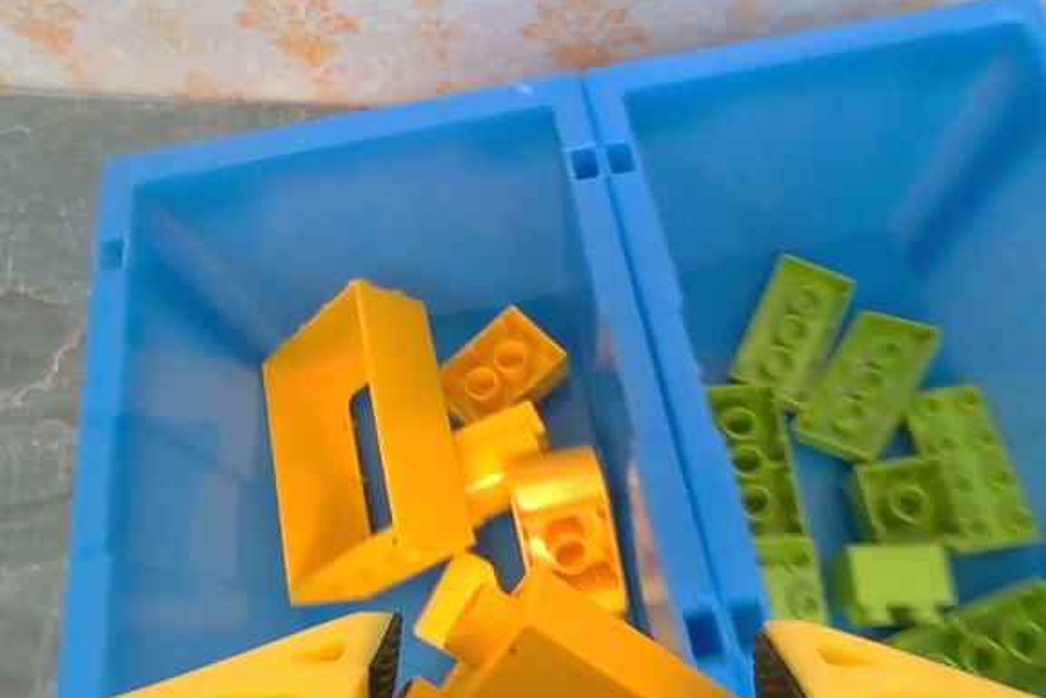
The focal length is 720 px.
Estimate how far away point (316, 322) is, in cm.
26.3
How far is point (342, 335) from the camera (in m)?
0.266
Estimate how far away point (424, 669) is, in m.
0.258
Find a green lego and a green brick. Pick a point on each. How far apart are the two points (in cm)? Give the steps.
Green lego: pixel (848, 418), depth ≈ 27.7 cm
Green brick: pixel (950, 422), depth ≈ 27.9 cm
Offset in the image plane ≈ 4.1 cm
Depth offset = 27.9 − 27.7 = 0.2 cm
Distance = √(offset in the image plane² + depth offset²) = √(4.1² + 0.2²) = 4.1 cm
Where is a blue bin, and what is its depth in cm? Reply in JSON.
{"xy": [937, 155], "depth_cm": 27.4}
